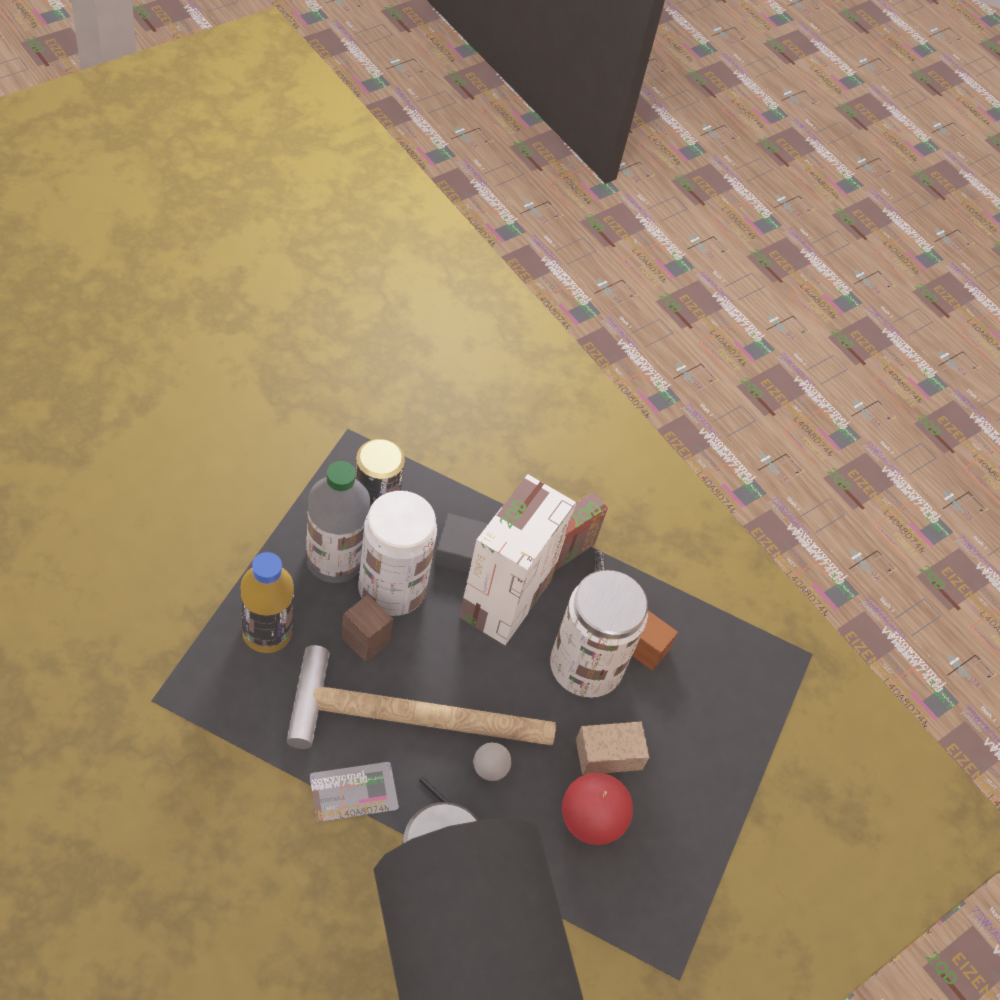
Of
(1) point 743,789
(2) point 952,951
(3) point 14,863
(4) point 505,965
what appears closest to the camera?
(4) point 505,965

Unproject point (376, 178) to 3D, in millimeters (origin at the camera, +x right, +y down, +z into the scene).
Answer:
(-173, -451, 1992)

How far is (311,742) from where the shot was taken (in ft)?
4.896

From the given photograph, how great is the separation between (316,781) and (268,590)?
0.679ft

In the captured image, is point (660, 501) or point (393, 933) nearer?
point (393, 933)

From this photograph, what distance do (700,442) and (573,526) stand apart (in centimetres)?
118.8

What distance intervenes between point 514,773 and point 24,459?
67.9 cm

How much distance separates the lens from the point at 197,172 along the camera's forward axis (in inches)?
76.88

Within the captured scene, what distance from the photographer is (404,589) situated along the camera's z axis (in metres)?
1.556

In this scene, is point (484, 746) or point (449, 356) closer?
point (484, 746)

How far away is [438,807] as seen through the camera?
1452mm

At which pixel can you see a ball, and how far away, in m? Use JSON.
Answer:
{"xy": [492, 761], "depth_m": 1.485}

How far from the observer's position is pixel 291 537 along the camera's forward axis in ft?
5.405

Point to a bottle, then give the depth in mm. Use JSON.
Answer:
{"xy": [336, 524], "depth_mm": 1521}

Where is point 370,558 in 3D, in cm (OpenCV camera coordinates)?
(-13.9, 6.3, 152.5)

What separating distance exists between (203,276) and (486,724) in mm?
727

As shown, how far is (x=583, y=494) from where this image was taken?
1738 millimetres

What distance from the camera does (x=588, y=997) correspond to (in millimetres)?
1401

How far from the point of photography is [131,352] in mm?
1766
